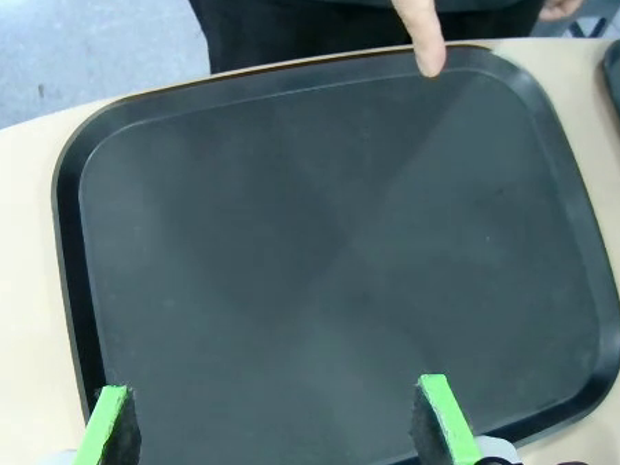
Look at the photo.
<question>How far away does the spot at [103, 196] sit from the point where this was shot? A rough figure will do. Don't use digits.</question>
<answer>twenty-nine centimetres</answer>
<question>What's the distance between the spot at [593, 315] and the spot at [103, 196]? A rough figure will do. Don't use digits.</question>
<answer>thirty-three centimetres</answer>
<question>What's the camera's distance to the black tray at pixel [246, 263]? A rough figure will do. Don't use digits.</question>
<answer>twenty-nine centimetres</answer>
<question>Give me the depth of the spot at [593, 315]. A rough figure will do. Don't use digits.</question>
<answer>thirty centimetres</answer>
